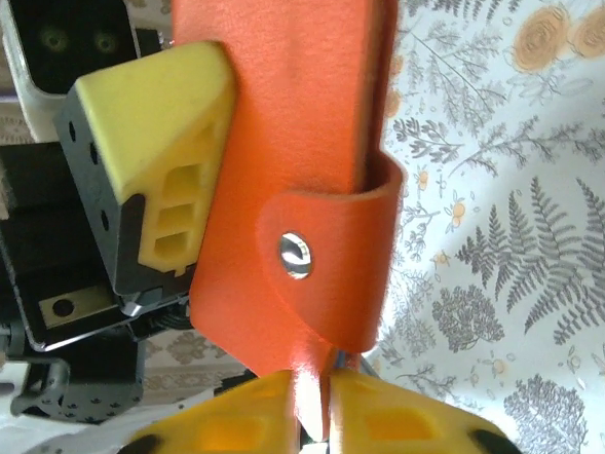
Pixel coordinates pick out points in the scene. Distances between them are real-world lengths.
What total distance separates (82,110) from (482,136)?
28.7 centimetres

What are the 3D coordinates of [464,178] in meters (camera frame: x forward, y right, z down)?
(0.320, 0.131, -0.039)

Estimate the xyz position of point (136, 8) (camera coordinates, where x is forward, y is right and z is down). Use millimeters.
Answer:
(557, -229, -301)

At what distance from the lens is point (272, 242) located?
0.303 ft

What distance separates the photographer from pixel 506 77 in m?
0.29

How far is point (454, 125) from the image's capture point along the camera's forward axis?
0.34 meters

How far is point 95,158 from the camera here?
0.319 feet

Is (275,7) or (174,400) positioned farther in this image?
(174,400)

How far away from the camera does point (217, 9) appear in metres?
0.09

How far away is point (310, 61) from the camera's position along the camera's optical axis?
0.07m

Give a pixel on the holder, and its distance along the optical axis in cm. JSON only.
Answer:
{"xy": [286, 122], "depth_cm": 8.1}

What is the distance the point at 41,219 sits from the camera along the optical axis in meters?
0.13

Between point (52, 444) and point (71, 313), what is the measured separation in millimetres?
333

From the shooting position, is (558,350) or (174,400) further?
(174,400)

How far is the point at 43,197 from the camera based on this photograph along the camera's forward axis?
0.428 feet

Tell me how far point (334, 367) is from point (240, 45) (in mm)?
75

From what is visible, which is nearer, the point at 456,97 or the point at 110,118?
the point at 110,118

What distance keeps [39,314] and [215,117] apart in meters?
0.09
